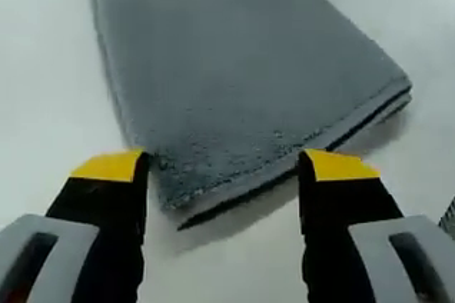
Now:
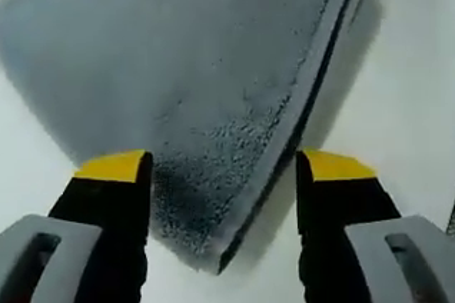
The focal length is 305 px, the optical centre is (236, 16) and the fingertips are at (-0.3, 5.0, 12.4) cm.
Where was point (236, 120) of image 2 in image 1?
[273, 128]
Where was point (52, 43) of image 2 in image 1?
out of view
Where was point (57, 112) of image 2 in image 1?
[123, 41]
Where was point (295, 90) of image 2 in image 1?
[326, 132]
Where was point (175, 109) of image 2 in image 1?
[223, 92]
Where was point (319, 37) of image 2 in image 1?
[360, 111]
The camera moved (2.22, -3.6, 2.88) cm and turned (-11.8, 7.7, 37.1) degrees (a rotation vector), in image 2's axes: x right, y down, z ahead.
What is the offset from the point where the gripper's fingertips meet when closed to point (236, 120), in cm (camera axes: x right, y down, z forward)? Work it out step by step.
In image 1: (273, 128)
Lens distortion: small
Corrected for the turn = (273, 128) rotated by (11.8, -7.7, -37.1) degrees = (271, 34)
Shift in y = 34 − 120 = -86 px
Pixels from centre = 34 − 16 = 18 px
Depth = (focal length × move down − pixels from centre × move ahead) ÷ shift = (305 × (-3.6) − 18 × 2.88) ÷ (-86) = (-1098 − 51.84) ÷ (-86) = -1149.84 ÷ (-86) = 13.4 cm
Right of the camera ≈ 0.0 cm
Down from the camera ≈ 4.8 cm
From the fingertips = (right, down, depth) − fingertips = (0.0, 4.8, 13.4) − (-0.3, 5.0, 12.4) = (0.3, -0.2, 1.0) cm
Is that point where the fingertips would close? maybe
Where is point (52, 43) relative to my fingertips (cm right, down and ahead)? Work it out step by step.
In image 1: out of view, so can't triangulate
Depth ≈ 20.8 cm
Right of the camera ≈ -14.5 cm
Down from the camera ≈ 2.1 cm
From the fingertips = (right, down, depth) − fingertips = (-14.5, 2.1, 20.8) − (-0.3, 5.0, 12.4) = (-14.2, -2.9, 8.4) cm
Is that point where the fingertips would close? no
